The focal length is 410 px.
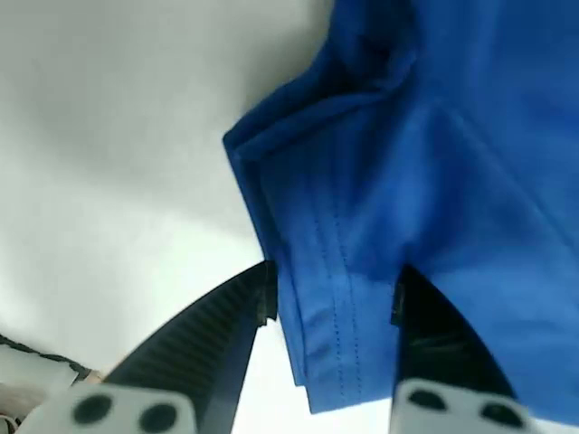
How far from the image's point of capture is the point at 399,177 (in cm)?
10.9

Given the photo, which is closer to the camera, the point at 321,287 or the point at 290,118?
the point at 290,118

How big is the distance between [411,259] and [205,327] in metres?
0.06

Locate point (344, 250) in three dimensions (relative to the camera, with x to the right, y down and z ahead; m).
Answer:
(0.014, 0.010, 0.125)

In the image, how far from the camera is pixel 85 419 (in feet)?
0.23

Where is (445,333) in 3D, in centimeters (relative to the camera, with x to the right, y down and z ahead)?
(3.4, 2.7, 9.6)

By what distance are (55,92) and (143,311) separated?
87 mm

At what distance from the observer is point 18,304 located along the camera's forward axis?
0.18m

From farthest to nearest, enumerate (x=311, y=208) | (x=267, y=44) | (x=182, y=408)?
(x=311, y=208), (x=267, y=44), (x=182, y=408)

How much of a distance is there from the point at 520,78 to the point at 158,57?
8.7cm

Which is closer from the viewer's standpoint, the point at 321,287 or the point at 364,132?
the point at 364,132

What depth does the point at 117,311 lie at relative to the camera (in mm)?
166

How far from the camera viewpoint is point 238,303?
0.361 feet

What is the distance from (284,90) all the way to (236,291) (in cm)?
5.6

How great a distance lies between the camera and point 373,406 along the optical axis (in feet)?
0.56

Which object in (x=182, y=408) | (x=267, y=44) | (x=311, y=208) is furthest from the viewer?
(x=311, y=208)

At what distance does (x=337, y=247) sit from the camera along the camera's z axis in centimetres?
12.5

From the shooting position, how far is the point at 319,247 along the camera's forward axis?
0.13m

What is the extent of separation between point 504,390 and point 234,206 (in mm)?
84

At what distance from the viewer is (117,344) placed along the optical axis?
0.18 metres

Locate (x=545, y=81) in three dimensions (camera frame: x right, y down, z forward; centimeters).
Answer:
(5.5, -3.0, 9.1)

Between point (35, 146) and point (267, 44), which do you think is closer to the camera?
point (267, 44)

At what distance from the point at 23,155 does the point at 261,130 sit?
8.1cm
